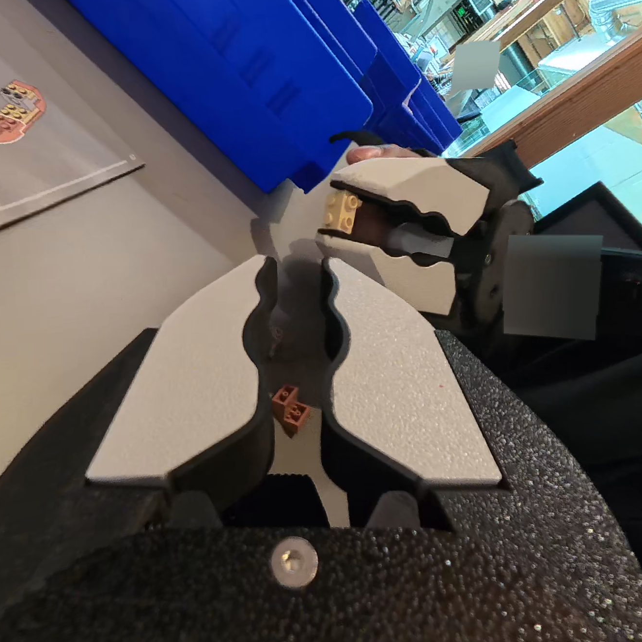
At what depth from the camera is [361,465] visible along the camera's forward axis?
0.070 m

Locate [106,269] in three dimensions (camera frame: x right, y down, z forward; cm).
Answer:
(-9.4, -2.3, 16.3)

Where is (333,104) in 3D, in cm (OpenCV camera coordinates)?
(0.6, -13.5, 23.3)

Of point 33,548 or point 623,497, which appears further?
point 623,497

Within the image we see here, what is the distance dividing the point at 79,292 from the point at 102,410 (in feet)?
0.329

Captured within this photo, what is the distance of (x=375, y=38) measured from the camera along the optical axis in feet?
2.383

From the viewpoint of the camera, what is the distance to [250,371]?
0.082m

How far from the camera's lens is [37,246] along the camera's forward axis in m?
0.144

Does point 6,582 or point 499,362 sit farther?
point 499,362

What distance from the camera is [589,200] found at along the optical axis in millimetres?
837

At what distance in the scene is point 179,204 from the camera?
0.706 feet

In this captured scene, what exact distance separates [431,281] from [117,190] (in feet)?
0.531

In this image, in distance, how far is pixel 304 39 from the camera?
21.1 cm

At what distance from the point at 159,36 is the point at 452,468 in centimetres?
28.0

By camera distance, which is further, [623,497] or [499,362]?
[499,362]

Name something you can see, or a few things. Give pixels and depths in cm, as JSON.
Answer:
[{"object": "tan toy brick", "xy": [341, 210], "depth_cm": 14.8}]

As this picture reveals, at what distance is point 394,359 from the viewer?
0.285 ft

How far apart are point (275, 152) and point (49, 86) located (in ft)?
0.440
